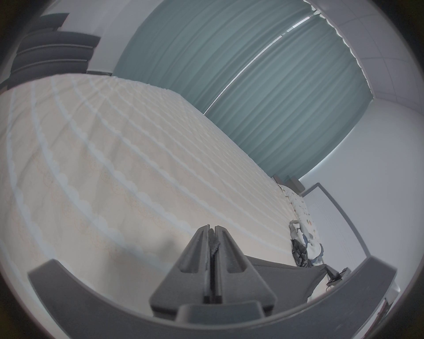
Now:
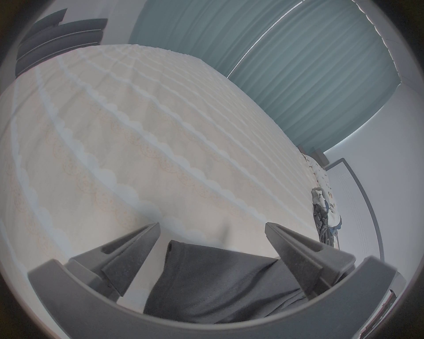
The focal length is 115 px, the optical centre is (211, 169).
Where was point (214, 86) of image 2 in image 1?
[187, 128]
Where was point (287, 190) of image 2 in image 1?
[260, 240]
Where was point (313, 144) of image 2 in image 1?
[288, 172]
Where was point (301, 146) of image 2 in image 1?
[276, 175]
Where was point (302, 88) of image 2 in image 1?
[276, 121]
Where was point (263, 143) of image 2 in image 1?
[233, 192]
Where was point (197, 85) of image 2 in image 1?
[166, 130]
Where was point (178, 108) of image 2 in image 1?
[135, 171]
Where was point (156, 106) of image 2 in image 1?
[109, 172]
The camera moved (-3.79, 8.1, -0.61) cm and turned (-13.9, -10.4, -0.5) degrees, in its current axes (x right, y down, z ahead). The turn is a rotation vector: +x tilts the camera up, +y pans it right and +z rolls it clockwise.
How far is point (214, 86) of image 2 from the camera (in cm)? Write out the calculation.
Same point in image 1: (187, 128)
Lens distortion: too large to triangulate
Depth by eye: about 46.4 cm
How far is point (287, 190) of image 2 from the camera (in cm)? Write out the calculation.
Same point in image 1: (260, 240)
Lens distortion: too large to triangulate
Depth by eye: about 33.3 cm
